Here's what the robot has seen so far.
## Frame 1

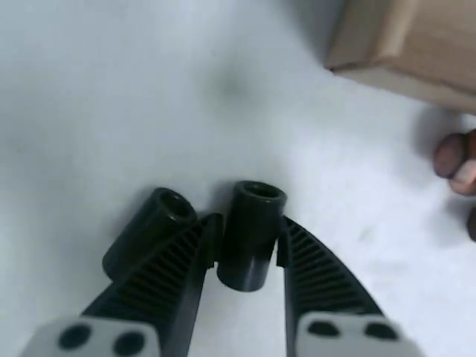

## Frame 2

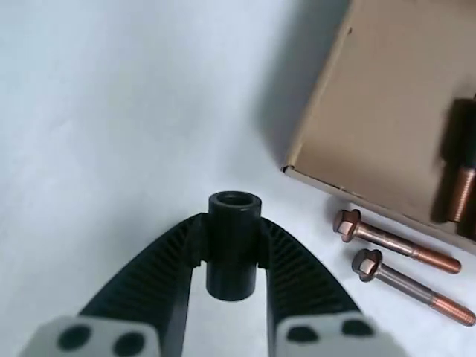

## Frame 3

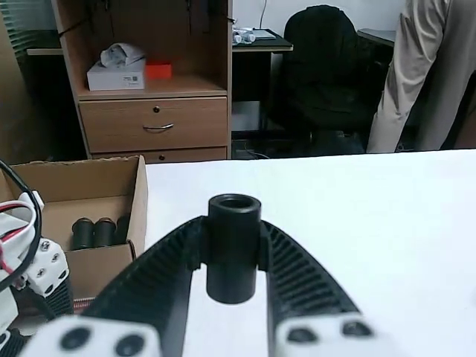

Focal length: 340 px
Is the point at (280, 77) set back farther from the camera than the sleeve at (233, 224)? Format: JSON {"result": true}
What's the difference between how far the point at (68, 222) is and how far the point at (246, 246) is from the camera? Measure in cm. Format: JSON {"result_cm": 20.9}
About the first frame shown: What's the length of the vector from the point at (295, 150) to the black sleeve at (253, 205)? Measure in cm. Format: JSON {"result_cm": 2.3}
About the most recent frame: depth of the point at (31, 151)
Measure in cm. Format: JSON {"result_cm": 107.4}
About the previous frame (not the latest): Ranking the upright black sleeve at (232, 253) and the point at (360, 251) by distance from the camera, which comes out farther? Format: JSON {"result": "point at (360, 251)"}
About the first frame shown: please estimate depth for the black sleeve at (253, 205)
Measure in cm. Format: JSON {"result_cm": 10.4}
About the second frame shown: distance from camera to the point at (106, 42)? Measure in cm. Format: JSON {"result_cm": 23.0}
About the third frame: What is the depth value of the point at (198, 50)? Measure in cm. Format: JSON {"result_cm": 111.7}
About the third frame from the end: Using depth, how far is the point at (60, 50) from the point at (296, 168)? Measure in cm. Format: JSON {"result_cm": 8.4}
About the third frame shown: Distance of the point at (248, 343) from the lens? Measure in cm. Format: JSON {"result_cm": 23.0}
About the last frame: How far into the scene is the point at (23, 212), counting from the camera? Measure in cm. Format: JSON {"result_cm": 17.4}
